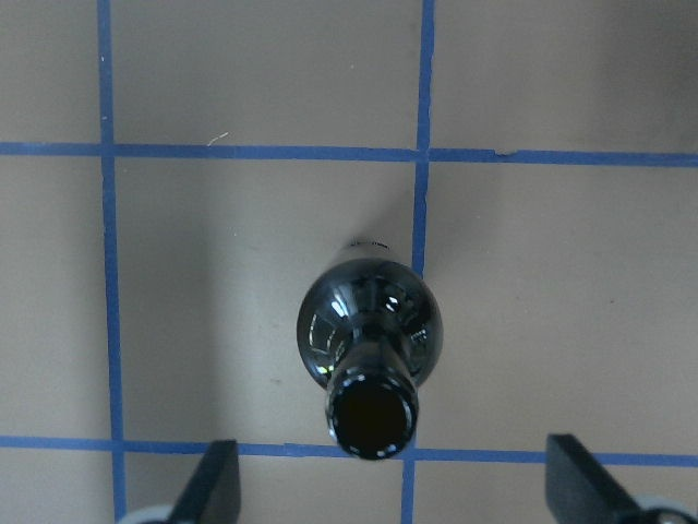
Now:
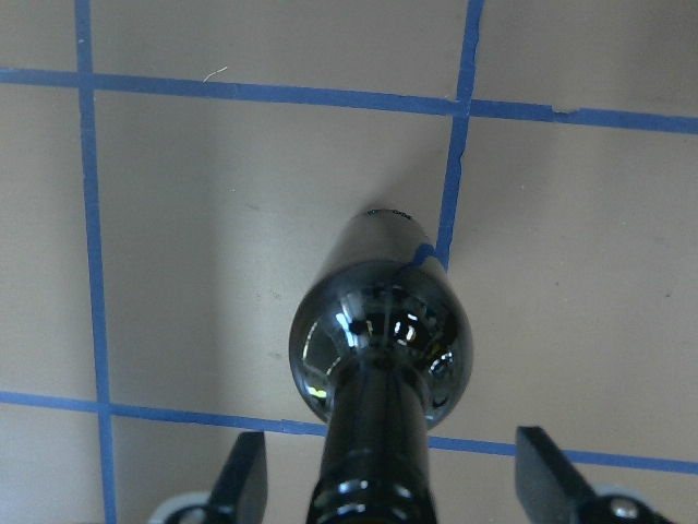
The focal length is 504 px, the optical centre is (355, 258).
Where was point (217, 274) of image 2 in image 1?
[222, 309]
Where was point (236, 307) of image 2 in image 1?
[239, 338]
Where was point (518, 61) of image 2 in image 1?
[464, 116]
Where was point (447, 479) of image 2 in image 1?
[440, 490]
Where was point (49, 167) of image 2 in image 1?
[73, 224]
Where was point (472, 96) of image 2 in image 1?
[430, 146]
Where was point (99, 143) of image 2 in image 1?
[118, 201]
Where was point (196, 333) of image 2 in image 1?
[204, 365]
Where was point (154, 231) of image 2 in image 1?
[165, 275]
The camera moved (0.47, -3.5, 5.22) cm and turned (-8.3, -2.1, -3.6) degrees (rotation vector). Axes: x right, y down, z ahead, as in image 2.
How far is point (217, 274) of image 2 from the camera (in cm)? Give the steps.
Same point in image 1: (222, 309)
Lens distortion: small
Without the rotation = (222, 309) rotated by (8.3, 2.1, 3.6) degrees = (241, 228)
Shift in y = 228 - 274 = -46 px
Pixels from centre = 228 - 258 = -30 px
Depth = (focal length × move down - pixels from centre × move ahead) / shift = (504 × (-3.5) - (-30) × 5.22) / (-46) = (-1764 - (-156.6)) / (-46) = -1607.4 / (-46) = 34.9 cm
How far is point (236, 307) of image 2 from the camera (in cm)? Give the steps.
Same point in image 1: (239, 338)
Lens distortion: small
Without the rotation = (239, 338) rotated by (8.3, 2.1, 3.6) degrees = (257, 257)
Shift in y = 257 - 307 = -50 px
Pixels from centre = 257 - 258 = -1 px
Depth = (focal length × move down - pixels from centre × move ahead) / shift = (504 × (-3.5) - (-1) × 5.22) / (-50) = (-1764 - (-5.22)) / (-50) = -1758.78 / (-50) = 35.2 cm
